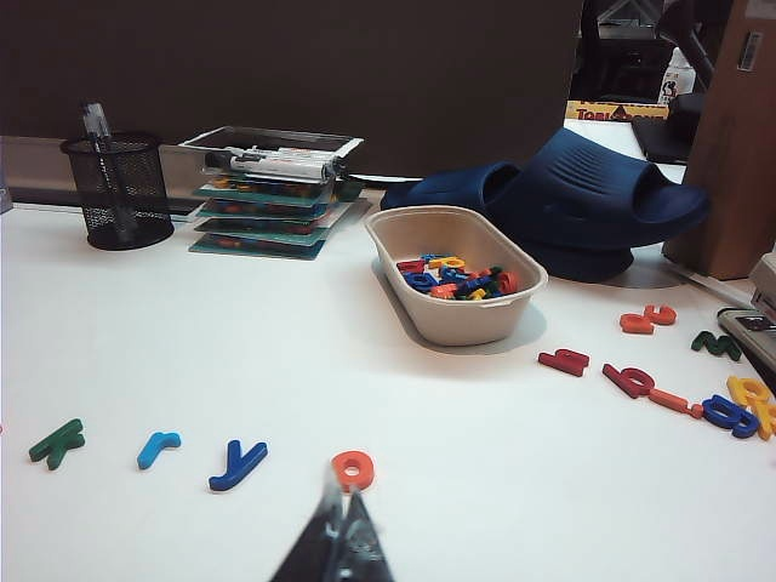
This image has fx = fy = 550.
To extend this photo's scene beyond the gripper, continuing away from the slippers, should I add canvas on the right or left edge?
left
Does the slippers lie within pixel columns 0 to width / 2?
no
